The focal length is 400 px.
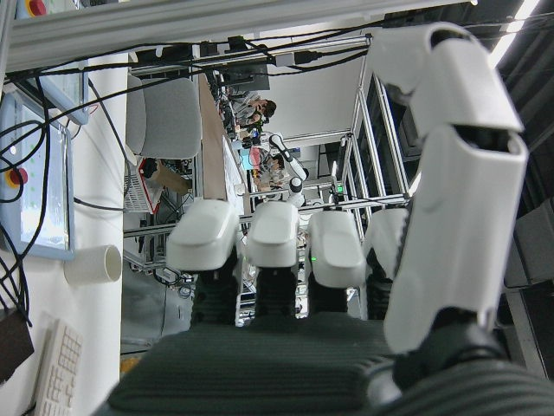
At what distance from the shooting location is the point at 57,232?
0.809 metres

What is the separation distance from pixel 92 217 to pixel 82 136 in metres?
0.205

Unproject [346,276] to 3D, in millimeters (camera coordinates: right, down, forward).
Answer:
(29, 28, 171)

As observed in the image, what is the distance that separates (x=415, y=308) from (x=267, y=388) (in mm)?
45

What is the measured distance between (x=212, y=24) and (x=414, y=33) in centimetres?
42.7

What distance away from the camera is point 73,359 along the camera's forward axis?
812mm

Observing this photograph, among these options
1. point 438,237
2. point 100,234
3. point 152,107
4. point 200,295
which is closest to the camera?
point 438,237

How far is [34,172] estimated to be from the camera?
2.434 ft

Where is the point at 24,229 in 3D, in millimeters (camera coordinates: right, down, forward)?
(-437, 32, 691)

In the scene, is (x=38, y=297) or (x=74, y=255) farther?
(x=74, y=255)

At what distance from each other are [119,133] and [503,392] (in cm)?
129.7

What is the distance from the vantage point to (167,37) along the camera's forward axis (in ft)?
1.641

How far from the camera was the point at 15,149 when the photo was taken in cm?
69.5

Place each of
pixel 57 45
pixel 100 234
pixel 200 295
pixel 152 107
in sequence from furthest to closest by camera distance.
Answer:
pixel 152 107
pixel 100 234
pixel 57 45
pixel 200 295

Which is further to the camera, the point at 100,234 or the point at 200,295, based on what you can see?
the point at 100,234

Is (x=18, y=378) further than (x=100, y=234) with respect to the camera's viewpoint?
No

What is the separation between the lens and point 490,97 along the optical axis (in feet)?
0.391

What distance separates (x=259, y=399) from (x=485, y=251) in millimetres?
90

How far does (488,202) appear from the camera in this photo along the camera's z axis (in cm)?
13.8

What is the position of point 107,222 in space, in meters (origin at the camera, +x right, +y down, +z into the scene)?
(-0.459, 0.031, 1.083)

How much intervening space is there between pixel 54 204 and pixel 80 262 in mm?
133

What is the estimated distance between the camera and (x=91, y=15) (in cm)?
50.6

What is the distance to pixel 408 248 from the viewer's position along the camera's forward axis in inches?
4.54
